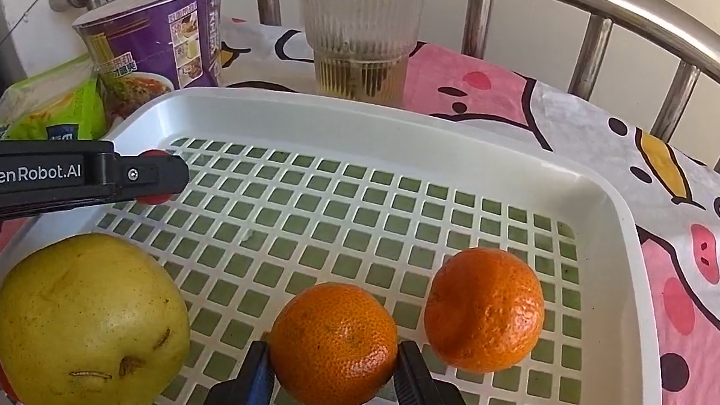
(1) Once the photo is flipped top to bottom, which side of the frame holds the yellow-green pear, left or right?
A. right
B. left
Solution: B
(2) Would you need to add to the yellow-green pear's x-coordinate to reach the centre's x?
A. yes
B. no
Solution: A
